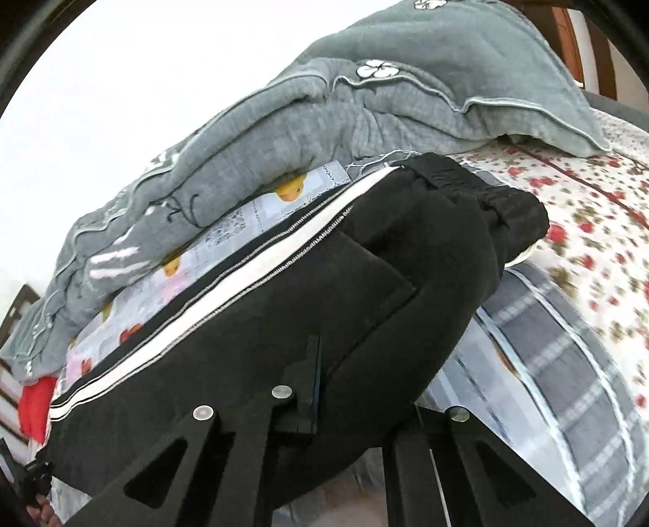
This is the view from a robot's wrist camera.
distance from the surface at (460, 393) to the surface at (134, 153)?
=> about 82.8cm
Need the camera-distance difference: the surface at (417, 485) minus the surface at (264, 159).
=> about -29.3cm
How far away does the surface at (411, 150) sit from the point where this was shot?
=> about 30.7cm
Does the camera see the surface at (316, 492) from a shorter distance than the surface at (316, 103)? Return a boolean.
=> true
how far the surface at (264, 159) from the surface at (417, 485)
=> about 36.9cm
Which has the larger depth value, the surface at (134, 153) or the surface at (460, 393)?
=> the surface at (134, 153)
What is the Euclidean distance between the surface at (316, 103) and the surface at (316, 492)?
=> about 40.5cm
